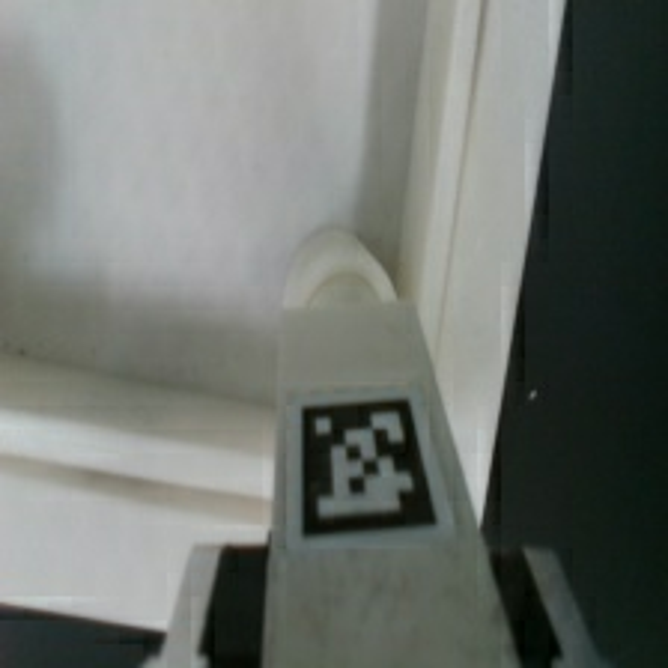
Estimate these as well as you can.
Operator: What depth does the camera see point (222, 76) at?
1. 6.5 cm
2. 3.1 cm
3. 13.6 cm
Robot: 3
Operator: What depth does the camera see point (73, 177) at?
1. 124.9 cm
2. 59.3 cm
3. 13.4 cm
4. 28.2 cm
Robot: 3
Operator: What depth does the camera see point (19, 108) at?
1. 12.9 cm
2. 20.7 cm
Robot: 1
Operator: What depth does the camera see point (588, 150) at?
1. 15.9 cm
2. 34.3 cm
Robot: 1
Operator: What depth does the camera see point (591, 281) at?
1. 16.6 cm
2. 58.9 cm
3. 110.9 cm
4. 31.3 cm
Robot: 1
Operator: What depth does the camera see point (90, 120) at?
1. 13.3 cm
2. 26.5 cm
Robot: 1
